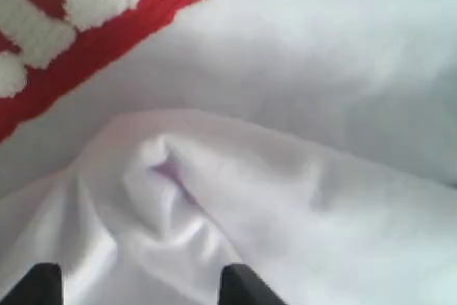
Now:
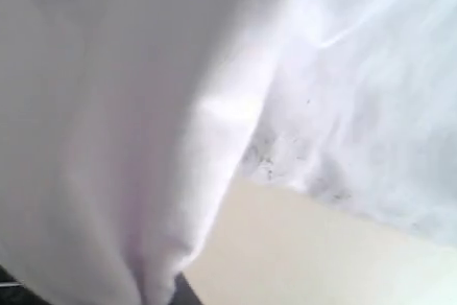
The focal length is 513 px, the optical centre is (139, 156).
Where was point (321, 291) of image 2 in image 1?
out of view
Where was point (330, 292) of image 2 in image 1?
out of view
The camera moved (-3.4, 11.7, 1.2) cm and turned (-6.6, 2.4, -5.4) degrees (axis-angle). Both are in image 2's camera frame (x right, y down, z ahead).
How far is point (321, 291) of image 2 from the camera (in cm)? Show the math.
Match in image 1: out of view, so can't triangulate
Depth by eye ≈ 28.7 cm
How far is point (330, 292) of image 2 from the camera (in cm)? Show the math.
Match in image 1: out of view, so can't triangulate
Depth by eye ≈ 28.8 cm
